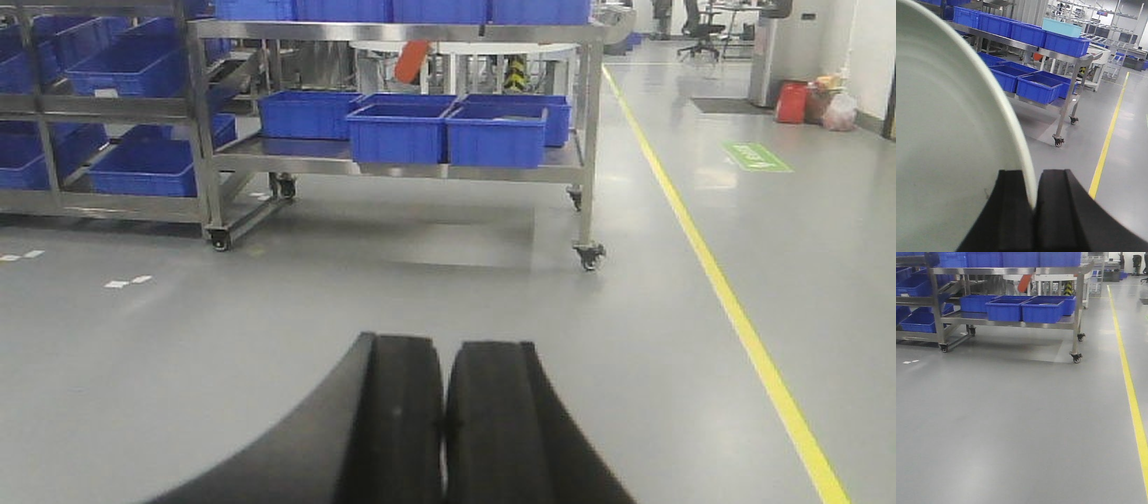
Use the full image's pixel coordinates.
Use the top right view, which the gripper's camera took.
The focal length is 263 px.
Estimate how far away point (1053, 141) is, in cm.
248.3
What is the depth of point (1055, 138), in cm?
238.6
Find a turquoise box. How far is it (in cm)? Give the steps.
Location: (1061, 26)
Edge pixels: (1042, 23), (1080, 32)
Apparent size = sqrt((1080 - 1042)^2 + (32 - 23)^2) = 39 px
Physical size ≈ 31.6 cm
Depth = focal length * physical size / apparent size = 263 * 31.6 / 39 = 213.1 cm
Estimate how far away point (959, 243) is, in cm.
13.4
